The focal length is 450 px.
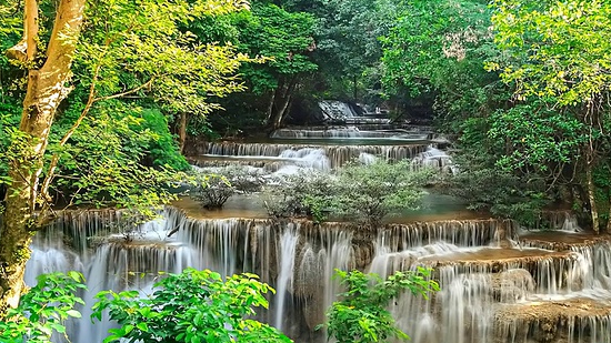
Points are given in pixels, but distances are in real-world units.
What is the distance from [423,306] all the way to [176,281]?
532cm

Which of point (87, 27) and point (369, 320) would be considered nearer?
point (369, 320)

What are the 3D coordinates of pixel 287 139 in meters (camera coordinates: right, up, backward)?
(-0.75, 1.30, -18.16)

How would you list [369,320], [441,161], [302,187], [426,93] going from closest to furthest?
[369,320] → [302,187] → [441,161] → [426,93]

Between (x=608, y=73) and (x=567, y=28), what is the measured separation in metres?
0.85

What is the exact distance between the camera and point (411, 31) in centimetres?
1139

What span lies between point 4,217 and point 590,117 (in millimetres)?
9957

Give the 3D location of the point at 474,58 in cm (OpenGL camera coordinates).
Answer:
(384, 257, -1031)

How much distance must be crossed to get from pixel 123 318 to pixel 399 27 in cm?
1041

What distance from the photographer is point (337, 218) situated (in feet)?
28.9

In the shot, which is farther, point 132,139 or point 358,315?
point 132,139

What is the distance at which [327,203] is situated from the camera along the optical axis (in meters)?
8.51

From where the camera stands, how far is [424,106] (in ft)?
73.9

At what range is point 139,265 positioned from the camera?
792 cm

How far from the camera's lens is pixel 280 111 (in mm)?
19826

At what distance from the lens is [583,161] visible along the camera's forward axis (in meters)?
9.73

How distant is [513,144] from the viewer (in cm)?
996

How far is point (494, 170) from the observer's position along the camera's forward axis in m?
9.75

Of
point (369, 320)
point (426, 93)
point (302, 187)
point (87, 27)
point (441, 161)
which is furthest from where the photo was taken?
point (426, 93)

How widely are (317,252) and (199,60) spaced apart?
4733 millimetres

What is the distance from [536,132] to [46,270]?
965cm

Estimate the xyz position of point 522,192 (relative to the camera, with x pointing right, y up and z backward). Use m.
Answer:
(4.50, -0.44, -9.42)

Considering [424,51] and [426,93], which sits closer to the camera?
[424,51]
